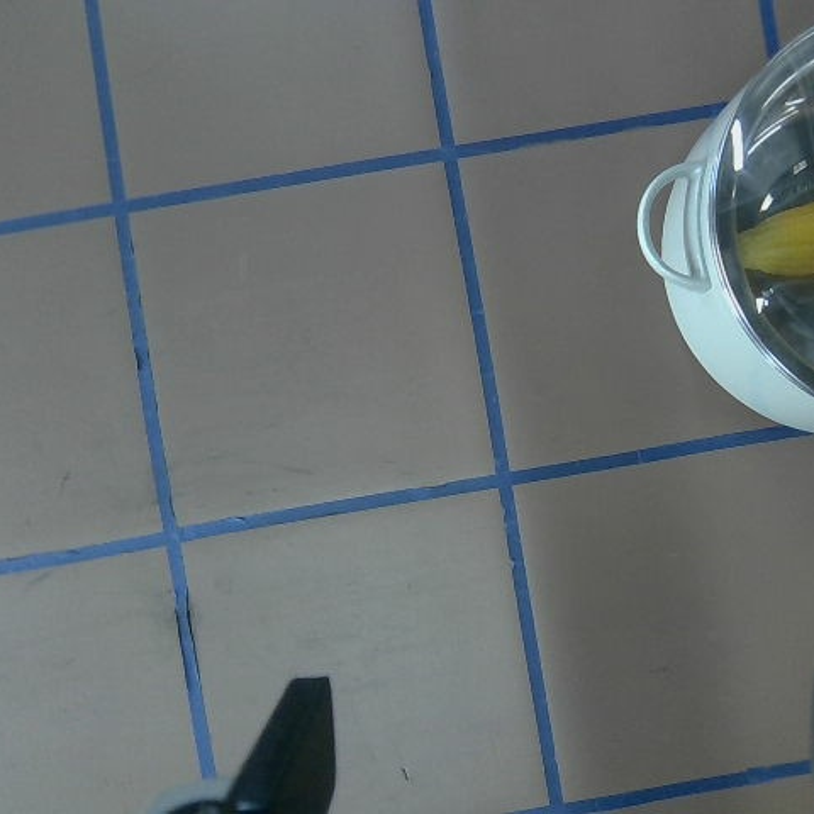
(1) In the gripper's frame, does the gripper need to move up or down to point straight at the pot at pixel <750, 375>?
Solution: up
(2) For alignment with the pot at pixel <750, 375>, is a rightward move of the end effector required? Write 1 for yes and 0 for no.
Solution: 1
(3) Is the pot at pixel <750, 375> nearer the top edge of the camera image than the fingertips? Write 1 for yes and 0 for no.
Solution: 1
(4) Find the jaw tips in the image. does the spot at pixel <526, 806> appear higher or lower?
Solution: lower
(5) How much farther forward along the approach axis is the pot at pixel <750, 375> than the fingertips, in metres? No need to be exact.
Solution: 0.32
